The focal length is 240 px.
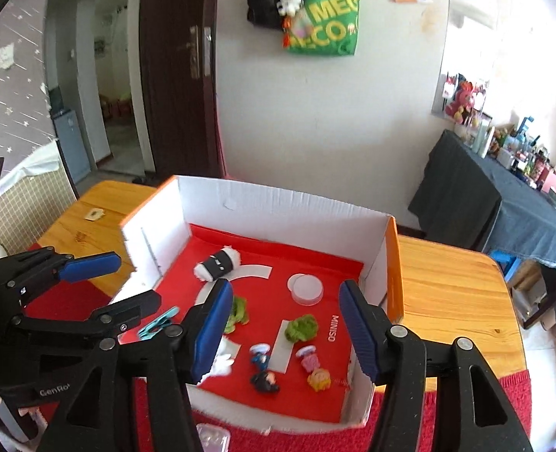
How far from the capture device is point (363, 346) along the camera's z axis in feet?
0.251

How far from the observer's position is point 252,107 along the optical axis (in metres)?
1.237

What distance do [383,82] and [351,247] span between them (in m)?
1.059

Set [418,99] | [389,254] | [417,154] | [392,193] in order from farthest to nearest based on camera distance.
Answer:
[392,193] > [417,154] > [418,99] > [389,254]

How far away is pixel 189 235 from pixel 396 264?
0.292 m

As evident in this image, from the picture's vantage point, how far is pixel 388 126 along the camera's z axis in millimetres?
1064

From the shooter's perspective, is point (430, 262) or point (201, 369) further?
point (430, 262)

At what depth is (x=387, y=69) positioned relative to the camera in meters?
0.874

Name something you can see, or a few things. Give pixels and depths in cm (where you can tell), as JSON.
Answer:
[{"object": "small clear plastic case", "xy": [213, 440]}, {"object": "wooden counter", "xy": [451, 282], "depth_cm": 30.4}]

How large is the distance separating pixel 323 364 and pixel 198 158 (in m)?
1.214

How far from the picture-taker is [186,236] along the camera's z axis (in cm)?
34.8

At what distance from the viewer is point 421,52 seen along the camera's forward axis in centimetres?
74.6

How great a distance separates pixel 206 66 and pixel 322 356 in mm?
1102

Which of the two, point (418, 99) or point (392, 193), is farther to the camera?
point (392, 193)

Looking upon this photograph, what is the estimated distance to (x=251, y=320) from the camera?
0.857 feet

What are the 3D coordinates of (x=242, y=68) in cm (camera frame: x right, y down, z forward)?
(-20.3, -86.5, 108.9)

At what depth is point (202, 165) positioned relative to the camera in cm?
121.5

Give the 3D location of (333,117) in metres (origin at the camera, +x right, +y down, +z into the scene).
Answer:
(0.290, -0.574, 1.136)
